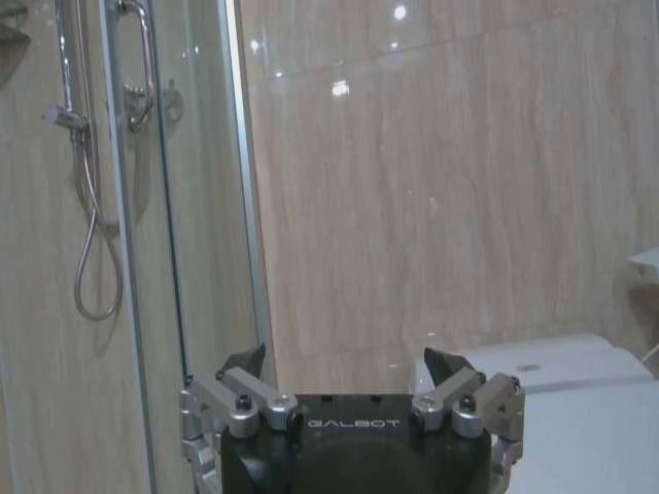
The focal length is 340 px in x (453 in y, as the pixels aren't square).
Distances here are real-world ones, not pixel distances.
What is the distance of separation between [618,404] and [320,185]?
2.216 feet

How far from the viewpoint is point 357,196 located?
88.0cm

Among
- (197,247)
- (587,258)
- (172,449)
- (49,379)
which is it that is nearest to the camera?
(172,449)

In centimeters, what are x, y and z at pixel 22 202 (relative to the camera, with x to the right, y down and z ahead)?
(-90.1, -10.8, 99.5)

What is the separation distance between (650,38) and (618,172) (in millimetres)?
249

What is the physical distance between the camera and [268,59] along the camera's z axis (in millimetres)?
919

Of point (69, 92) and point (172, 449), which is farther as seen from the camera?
point (69, 92)

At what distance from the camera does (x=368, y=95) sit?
88.6cm

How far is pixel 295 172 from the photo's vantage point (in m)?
0.90

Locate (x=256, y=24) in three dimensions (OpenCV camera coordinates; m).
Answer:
(-0.195, -0.470, 0.923)

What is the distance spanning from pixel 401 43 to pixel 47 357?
1.20 m

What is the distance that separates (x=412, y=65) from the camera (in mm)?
874

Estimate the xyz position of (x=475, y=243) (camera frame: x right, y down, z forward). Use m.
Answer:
(0.372, -0.014, 0.839)

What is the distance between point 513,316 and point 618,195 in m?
0.33

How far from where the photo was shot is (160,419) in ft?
1.53

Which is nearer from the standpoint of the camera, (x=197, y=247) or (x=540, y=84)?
(x=197, y=247)

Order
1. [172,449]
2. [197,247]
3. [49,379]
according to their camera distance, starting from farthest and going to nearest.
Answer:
1. [49,379]
2. [197,247]
3. [172,449]

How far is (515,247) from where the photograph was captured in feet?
2.70

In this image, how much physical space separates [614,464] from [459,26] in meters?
0.78

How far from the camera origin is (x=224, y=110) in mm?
812

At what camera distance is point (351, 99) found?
89.1 cm

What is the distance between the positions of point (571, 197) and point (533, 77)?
244 mm
